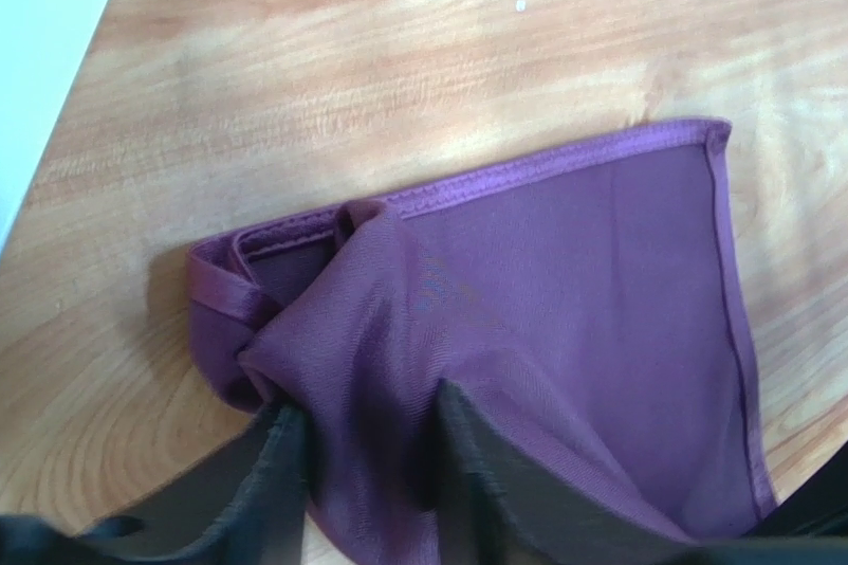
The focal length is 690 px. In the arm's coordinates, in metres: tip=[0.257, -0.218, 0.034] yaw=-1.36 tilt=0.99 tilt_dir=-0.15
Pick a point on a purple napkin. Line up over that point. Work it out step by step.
Purple napkin: at (529, 280)
Going straight down, the gripper lands at: (373, 399)
Offset right in the picture ~ 0.065 m
Offset up in the picture ~ 0.030 m
Picture right, in the arm's axes = (cos(yaw), sin(yaw)) = (cos(-1.36), sin(-1.36)) = (0.209, -0.978)
Picture up, in the arm's axes = (-sin(yaw), cos(yaw)) = (0.978, 0.209)
Move = offset right * picture right + offset up * picture up = 0.065 * (0.209, -0.978) + 0.030 * (0.978, 0.209) = (0.043, -0.057) m
New position = tip + move = (0.257, -0.218) + (0.043, -0.057) = (0.300, -0.275) m
Distance to move = sqrt(0.043**2 + (-0.057)**2) = 0.071 m
Already lined up (within 0.02 m)? 0.071 >= 0.02, so no
